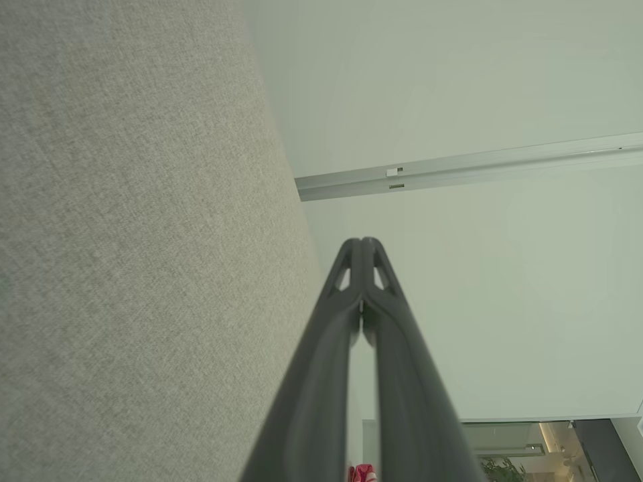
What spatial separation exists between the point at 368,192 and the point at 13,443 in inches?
25.55

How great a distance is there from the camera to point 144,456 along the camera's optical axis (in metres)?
0.160

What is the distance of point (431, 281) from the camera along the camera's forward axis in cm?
80.2

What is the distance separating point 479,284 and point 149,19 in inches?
31.97

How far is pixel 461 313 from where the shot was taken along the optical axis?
835mm

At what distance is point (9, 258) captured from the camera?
0.115 m

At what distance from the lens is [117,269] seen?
0.154m

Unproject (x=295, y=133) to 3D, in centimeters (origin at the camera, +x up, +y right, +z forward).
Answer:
(21.6, -5.1, 65.5)

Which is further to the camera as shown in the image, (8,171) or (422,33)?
(422,33)

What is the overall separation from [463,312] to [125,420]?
2.712 ft

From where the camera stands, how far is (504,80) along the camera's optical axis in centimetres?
54.0

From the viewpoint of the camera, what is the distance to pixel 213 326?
0.704 ft

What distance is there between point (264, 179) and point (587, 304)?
0.866 meters

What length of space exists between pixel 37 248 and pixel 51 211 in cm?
1.5

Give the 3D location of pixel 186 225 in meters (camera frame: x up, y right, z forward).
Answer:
(0.009, -0.079, 0.199)

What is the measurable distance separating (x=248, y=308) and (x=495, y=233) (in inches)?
24.68

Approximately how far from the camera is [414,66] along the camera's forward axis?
1.790ft

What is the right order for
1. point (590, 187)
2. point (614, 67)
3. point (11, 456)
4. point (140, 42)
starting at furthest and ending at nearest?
point (590, 187) → point (614, 67) → point (140, 42) → point (11, 456)

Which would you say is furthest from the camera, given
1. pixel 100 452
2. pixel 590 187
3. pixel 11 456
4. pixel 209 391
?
pixel 590 187

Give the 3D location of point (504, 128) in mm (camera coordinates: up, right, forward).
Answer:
(213, 347, 583)

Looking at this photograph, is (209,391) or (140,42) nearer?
(140,42)

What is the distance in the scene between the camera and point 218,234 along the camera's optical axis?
228 millimetres

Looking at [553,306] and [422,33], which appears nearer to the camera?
[422,33]
